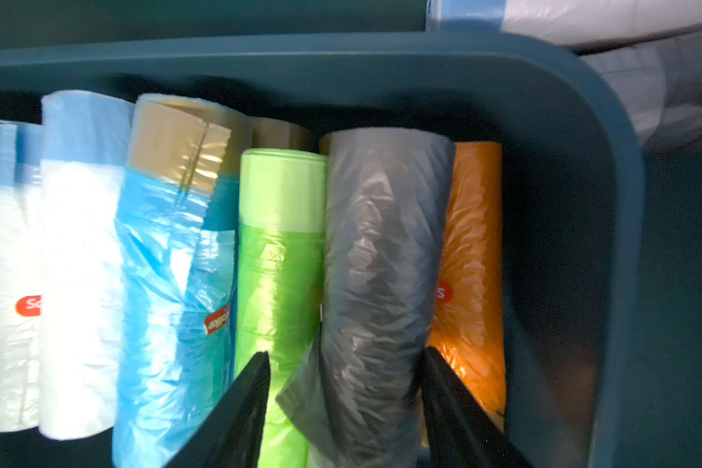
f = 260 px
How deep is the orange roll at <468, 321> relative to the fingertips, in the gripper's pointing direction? ~1.1 inches.
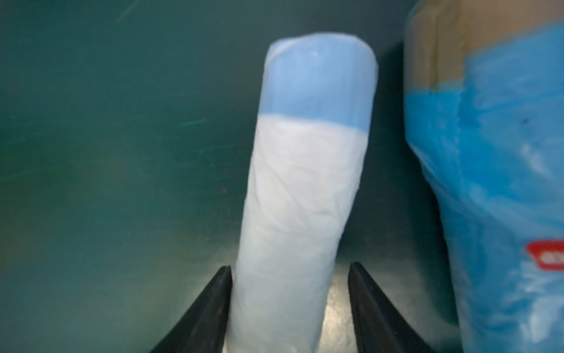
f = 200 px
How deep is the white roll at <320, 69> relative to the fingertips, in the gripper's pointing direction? ~0.5 inches.
